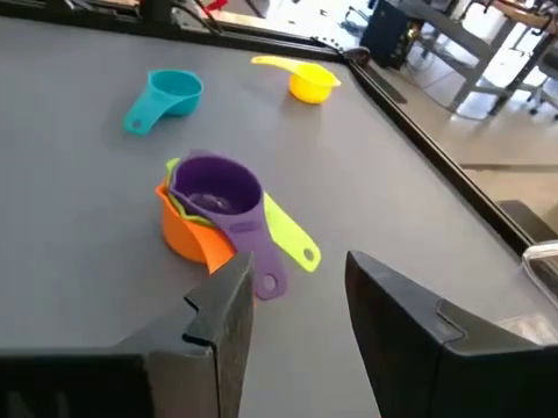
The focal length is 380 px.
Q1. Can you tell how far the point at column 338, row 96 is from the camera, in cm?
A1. about 65.6 centimetres

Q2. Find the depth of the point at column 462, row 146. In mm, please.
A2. about 3099 millimetres

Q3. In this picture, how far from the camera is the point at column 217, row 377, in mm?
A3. about 64 millimetres

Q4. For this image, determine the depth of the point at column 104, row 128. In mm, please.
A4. about 406 millimetres

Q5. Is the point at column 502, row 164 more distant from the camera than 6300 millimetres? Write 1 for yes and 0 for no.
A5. 0

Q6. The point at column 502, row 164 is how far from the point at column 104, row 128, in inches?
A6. about 131.7 inches

